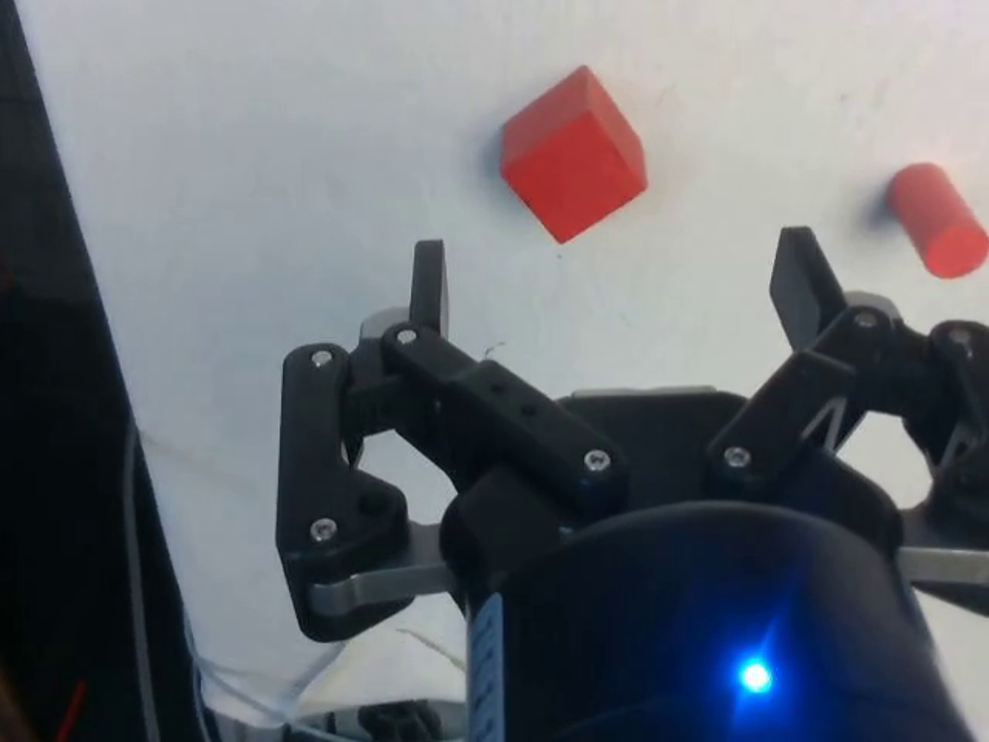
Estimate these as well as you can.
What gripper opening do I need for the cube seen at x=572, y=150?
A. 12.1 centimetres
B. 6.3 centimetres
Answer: B
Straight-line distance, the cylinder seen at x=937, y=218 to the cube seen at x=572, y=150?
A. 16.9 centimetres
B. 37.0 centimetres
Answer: A
